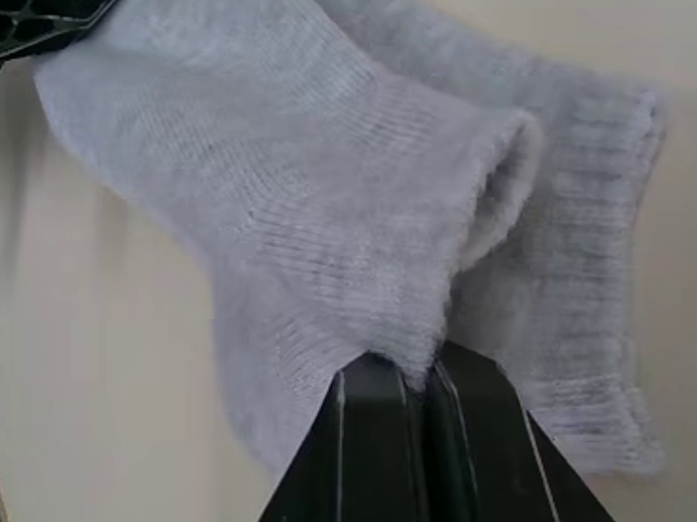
farther from viewpoint the spot at <414, 407> vs the spot at <297, 376> - the spot at <297, 376>
nearer of the spot at <397, 276> and the spot at <57, 183> - the spot at <397, 276>
farthest of the spot at <490, 458> and the cuff at <456, 240> - the cuff at <456, 240>
